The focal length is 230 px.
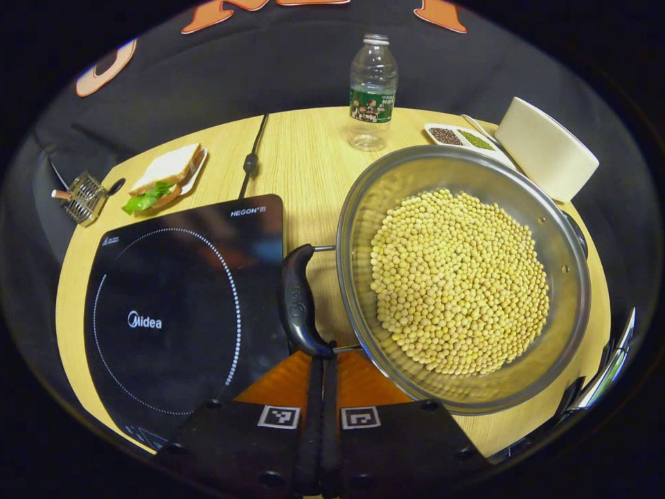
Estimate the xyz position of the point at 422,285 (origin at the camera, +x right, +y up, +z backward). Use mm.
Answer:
(71, -32, -164)

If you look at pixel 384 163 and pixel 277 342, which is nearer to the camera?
pixel 277 342

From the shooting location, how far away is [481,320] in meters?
0.146

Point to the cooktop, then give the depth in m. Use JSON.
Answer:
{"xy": [180, 312], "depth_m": 0.120}

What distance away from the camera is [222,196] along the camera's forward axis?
24.0 centimetres

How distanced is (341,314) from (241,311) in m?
0.078

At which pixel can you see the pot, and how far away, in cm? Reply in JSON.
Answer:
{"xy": [463, 276], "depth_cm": 16.7}

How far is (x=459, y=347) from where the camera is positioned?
0.135 metres

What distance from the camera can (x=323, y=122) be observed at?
1.070ft

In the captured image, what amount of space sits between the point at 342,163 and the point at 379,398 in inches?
10.73

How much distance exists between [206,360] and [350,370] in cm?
8.7

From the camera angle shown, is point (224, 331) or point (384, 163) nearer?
point (224, 331)

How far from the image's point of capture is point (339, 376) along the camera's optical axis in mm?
92

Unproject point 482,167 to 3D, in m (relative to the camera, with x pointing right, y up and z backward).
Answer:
(0.159, 0.098, -0.179)

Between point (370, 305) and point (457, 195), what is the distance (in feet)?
0.552

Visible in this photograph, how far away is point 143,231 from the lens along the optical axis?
160mm

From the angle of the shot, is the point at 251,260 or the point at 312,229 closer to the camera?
the point at 251,260

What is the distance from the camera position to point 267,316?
0.405 ft

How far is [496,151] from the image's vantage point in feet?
0.852

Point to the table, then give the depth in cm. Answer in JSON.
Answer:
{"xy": [305, 159], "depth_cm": 26.9}
